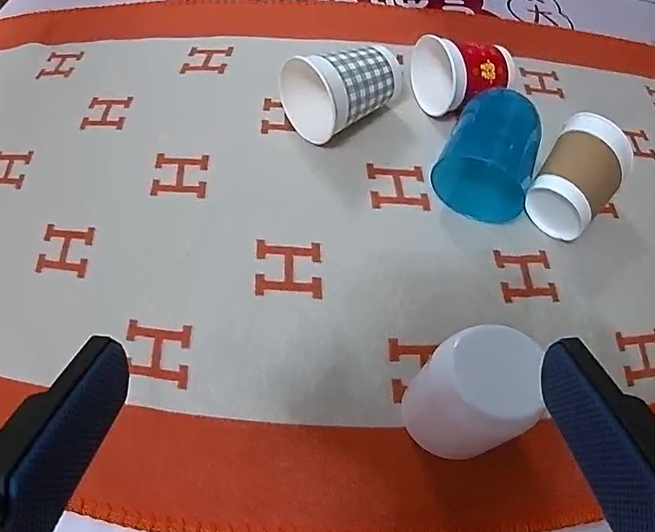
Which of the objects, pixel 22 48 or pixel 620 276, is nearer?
pixel 620 276

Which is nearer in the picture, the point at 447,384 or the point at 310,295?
the point at 447,384

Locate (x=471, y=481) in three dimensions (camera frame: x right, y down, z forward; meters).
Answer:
(0.086, 0.133, 0.272)

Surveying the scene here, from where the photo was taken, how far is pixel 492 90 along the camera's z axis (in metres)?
0.362

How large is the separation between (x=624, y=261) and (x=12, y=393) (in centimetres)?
46.8

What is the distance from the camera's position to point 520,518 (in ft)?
0.849

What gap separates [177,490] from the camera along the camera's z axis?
26.4 cm

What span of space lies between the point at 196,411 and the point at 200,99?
276 millimetres

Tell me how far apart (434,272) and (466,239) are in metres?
0.038

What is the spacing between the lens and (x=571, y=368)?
0.330ft

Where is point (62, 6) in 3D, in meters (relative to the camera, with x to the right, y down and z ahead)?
(-0.348, -0.324, 0.505)

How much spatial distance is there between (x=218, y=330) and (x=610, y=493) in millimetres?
269

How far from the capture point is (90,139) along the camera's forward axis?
0.393 meters

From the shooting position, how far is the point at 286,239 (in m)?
0.351

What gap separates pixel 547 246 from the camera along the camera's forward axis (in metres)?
0.355

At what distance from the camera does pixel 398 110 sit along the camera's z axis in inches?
16.57

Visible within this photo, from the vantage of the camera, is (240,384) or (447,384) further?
(240,384)
